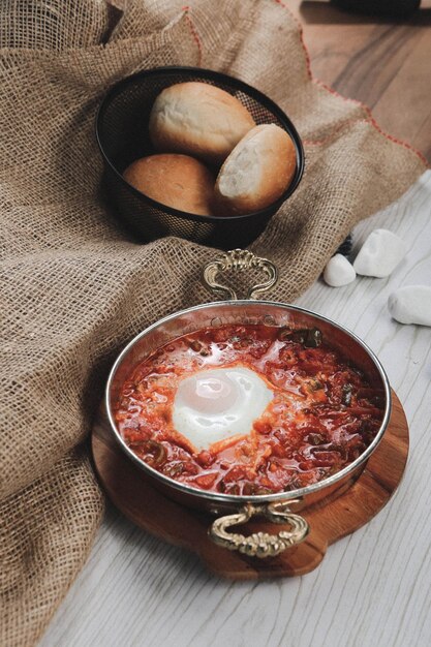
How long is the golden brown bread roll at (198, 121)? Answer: I'd say 0.084 meters.
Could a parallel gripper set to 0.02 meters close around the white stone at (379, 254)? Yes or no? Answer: No
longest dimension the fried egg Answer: About 0.068 meters.
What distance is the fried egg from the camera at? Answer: That's 0.821 meters.
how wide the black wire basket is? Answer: I'd put it at 0.172 meters.
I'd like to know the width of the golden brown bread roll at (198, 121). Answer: 0.058 meters, roughly.
